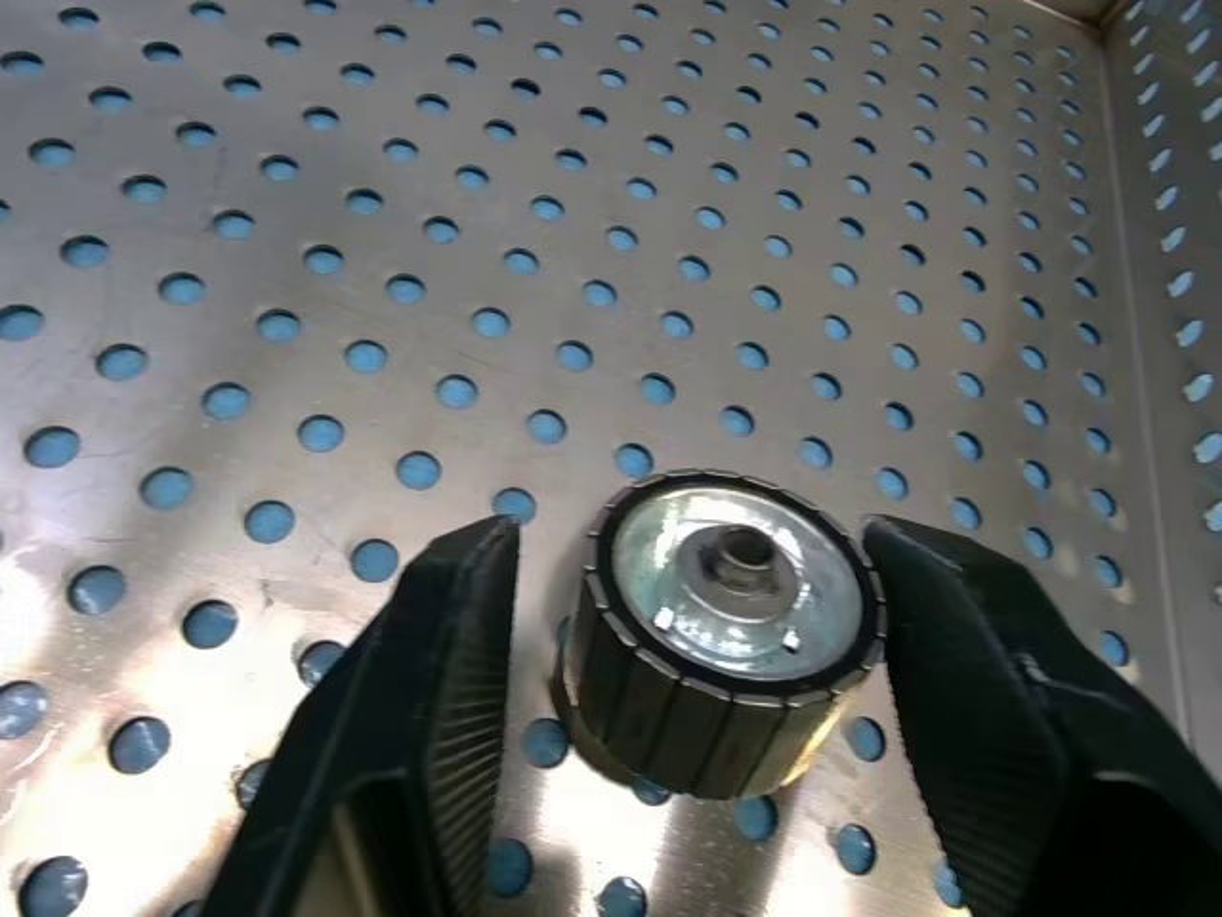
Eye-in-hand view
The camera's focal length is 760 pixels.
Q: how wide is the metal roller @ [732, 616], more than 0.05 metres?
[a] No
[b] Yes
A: a
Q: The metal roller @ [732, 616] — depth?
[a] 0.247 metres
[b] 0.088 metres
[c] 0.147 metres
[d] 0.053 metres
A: b
